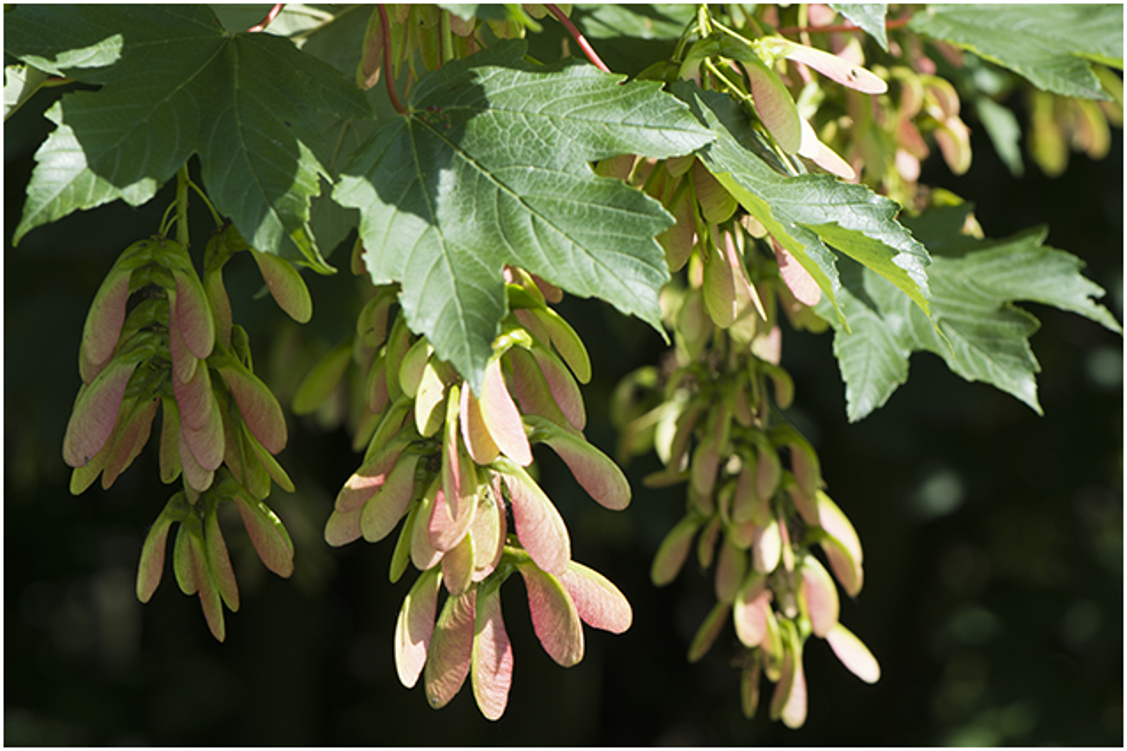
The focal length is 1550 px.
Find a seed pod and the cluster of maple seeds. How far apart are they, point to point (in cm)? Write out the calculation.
Seed pod: pixel (490, 654), depth ≈ 33.7 cm
Cluster of maple seeds: pixel (476, 492), depth ≈ 33.0 cm
Gap across the image ≈ 3.6 cm
Depth gap = 33.7 - 33.0 = 0.7 cm
Straight-line distance = √(gap across the image² + depth gap²) = √(3.6² + 0.7²) = 3.7 cm
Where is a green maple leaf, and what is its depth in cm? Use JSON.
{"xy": [514, 193], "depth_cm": 34.4}
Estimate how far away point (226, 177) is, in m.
0.343
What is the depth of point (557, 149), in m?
0.349
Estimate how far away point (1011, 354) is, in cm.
46.3
